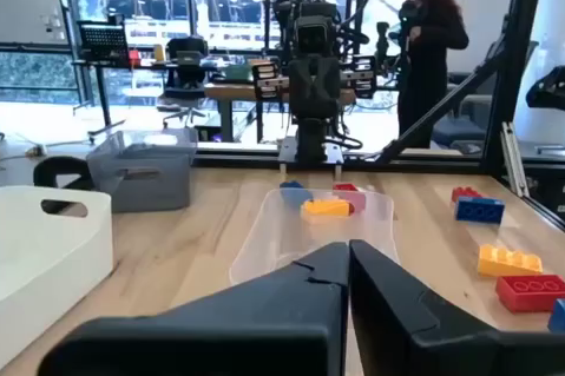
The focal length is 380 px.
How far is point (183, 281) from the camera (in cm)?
40.6
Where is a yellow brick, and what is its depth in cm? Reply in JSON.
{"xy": [500, 262], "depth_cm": 43.2}
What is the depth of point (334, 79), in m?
0.555
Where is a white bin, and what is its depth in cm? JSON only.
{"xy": [20, 258], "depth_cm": 41.5}
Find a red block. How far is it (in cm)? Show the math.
Location: (529, 294)
Edge pixels: (536, 276), (536, 311)
Size in pixels = 311 − 276 = 35 px
Real size ≈ 3.6 cm
Distance from the camera = focal length × real size / size in pixels = 380 × 3.6 / 35 = 39.1 cm
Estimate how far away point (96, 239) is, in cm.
36.8
